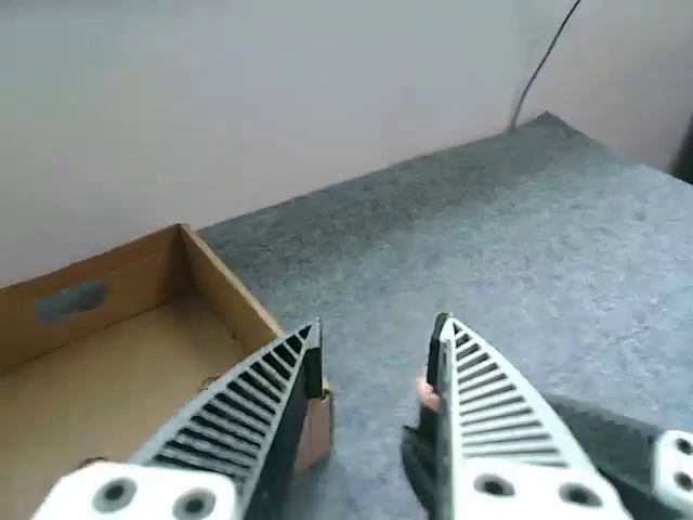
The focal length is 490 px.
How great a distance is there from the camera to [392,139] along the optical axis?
45.4cm

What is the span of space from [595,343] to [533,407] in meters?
0.271

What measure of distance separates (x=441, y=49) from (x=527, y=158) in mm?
148

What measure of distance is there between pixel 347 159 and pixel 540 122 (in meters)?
0.265

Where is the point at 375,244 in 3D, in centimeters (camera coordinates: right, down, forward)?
(2.9, -0.8, 38.1)

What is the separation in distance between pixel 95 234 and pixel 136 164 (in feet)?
0.195

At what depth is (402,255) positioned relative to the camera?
0.374 metres

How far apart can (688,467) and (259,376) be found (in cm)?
10.0

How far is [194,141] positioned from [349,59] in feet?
0.448

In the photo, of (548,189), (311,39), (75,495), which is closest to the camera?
(75,495)

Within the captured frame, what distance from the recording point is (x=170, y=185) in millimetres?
366

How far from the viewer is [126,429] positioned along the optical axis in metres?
0.271

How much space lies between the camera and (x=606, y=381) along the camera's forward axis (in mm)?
299

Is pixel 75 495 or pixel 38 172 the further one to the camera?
pixel 38 172

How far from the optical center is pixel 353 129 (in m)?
0.424

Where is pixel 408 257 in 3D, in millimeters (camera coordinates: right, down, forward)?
(54, 2, 372)

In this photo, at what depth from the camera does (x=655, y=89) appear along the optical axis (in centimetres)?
66.5

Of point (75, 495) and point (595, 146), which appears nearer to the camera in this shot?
point (75, 495)

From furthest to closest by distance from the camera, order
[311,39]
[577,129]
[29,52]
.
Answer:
1. [577,129]
2. [311,39]
3. [29,52]

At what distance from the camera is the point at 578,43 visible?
0.528 m

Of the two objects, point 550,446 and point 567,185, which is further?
point 567,185

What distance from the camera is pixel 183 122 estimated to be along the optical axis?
34.9 centimetres

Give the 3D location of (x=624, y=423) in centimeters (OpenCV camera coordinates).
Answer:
(7.8, 4.6, 13.4)
